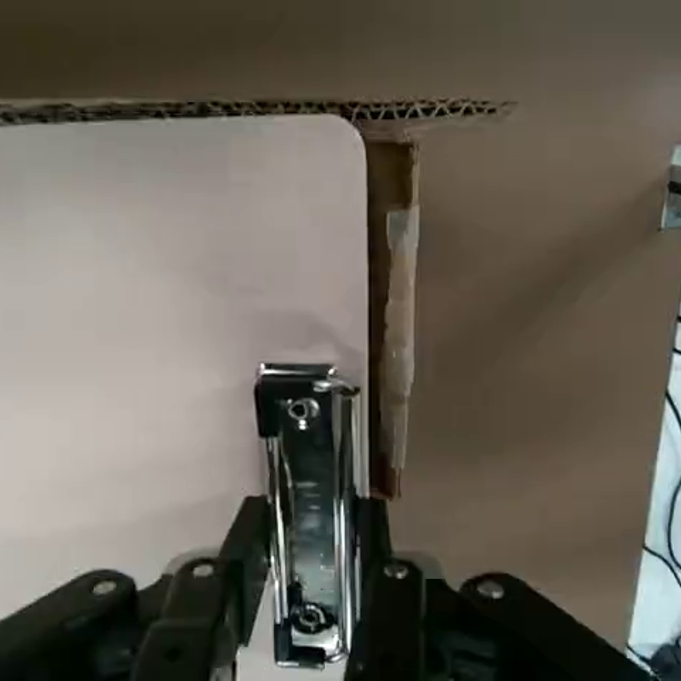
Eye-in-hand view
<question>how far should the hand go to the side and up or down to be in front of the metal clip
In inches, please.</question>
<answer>left: 0.1 in / up: 1.3 in</answer>
